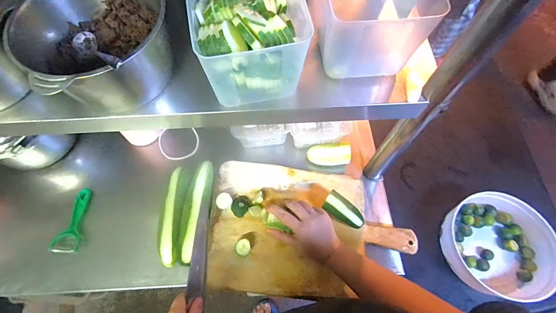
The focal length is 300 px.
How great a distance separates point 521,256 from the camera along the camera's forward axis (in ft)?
2.306

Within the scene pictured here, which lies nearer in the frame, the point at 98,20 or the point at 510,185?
the point at 98,20

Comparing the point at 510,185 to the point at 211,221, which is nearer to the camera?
the point at 211,221

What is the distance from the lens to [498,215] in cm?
73.8

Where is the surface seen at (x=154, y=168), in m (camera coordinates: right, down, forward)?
(-0.311, 0.029, 0.746)

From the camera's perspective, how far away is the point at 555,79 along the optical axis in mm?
1838

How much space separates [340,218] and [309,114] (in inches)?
8.96

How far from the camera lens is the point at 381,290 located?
478 millimetres

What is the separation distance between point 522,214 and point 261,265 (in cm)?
58.5

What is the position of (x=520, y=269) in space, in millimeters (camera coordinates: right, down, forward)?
(519, 242, 695)

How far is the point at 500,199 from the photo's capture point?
717mm

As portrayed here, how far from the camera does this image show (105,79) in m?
0.364

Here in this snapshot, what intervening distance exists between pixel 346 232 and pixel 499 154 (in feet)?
1.694

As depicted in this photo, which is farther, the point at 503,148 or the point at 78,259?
the point at 503,148

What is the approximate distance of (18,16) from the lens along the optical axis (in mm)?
321

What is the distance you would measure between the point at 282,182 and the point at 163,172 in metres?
0.311

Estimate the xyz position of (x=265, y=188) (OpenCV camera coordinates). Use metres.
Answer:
(-0.028, 0.066, 0.647)

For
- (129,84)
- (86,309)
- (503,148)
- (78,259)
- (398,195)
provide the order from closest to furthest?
(129,84) → (78,259) → (398,195) → (503,148) → (86,309)

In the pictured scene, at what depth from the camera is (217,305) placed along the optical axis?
126.7 cm

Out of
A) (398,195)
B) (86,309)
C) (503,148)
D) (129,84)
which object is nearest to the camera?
(129,84)

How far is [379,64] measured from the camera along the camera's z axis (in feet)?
1.309

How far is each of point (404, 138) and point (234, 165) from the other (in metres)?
0.344

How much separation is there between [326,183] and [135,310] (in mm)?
1178
